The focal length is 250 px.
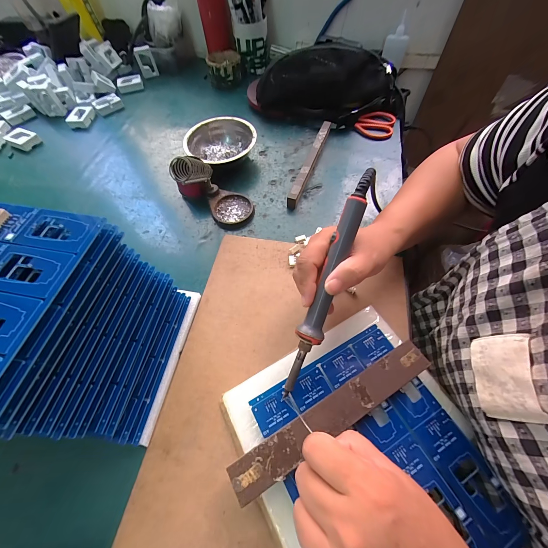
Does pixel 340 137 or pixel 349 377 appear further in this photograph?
pixel 340 137

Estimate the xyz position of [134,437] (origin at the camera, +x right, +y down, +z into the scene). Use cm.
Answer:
(-13.9, 16.3, 24.5)

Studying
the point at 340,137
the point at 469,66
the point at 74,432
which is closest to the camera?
the point at 74,432

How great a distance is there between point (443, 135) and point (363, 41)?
1.102 feet

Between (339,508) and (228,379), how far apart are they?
16.5 cm

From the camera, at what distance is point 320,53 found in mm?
431

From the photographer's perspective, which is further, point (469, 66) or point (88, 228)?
point (469, 66)

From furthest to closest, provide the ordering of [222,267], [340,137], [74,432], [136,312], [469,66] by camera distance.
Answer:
[469,66] → [340,137] → [222,267] → [136,312] → [74,432]

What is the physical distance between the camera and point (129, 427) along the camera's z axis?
0.809 feet

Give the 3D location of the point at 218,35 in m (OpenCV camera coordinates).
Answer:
(-0.122, -0.524, 0.538)

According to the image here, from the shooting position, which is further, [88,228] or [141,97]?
[141,97]

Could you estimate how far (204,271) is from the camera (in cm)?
35.3

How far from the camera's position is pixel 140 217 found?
1.345ft

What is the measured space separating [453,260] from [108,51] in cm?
114.7

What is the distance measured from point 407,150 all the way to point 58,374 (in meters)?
0.823

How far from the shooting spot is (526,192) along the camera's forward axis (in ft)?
0.653

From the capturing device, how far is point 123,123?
540mm

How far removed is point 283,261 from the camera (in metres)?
0.354

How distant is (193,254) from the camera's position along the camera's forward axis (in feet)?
1.213

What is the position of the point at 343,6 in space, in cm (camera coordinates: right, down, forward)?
(12.9, -49.7, 45.5)

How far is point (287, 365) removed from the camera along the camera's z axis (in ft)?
0.883

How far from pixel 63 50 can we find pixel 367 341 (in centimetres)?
92.1

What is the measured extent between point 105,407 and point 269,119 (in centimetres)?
54.4
